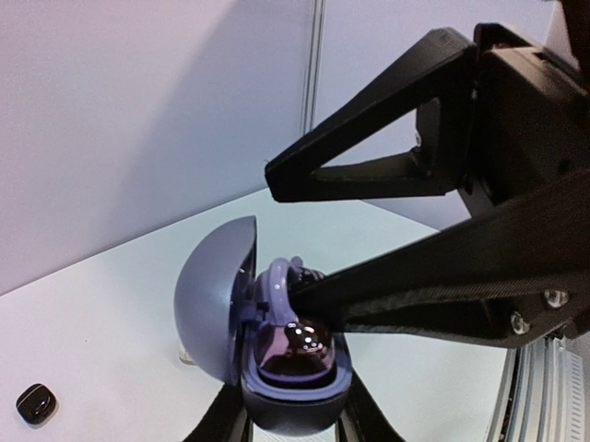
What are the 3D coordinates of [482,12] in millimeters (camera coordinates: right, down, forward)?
(451, -485, 542)

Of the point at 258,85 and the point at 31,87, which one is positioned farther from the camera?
the point at 258,85

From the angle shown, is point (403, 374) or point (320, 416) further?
point (403, 374)

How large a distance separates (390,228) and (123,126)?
626 millimetres

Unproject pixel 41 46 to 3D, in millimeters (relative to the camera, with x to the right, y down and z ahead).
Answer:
(-390, -265, 329)

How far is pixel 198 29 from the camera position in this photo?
1.802ft

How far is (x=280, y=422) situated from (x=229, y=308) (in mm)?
30

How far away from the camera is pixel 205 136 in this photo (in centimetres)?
67.6

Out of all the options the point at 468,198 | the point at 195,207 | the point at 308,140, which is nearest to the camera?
the point at 308,140

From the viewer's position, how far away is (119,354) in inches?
13.88

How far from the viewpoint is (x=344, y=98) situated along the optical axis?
34.06 inches

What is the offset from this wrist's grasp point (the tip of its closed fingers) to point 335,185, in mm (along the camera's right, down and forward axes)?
(15, -64, 19)

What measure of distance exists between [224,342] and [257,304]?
1.2 cm

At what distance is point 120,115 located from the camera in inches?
19.53

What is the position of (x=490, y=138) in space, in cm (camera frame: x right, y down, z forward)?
(6.8, -2.7, 9.1)

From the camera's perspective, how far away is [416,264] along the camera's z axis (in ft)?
0.20

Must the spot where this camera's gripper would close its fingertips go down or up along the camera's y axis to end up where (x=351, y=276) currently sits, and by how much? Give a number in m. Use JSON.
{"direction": "up", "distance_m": 0.040}

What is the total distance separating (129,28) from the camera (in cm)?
43.6

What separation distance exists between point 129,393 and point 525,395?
53.7cm

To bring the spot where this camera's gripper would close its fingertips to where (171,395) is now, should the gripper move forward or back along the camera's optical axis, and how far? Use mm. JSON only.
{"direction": "forward", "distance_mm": 223}

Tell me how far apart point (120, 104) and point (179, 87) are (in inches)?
5.29

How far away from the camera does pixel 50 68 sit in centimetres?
35.7

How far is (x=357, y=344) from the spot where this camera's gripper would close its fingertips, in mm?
363

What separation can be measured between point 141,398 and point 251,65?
28.03 inches

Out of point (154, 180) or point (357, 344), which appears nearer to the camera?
point (357, 344)

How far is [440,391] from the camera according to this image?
1.123 ft

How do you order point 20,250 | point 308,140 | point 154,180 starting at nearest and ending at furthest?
point 308,140
point 20,250
point 154,180
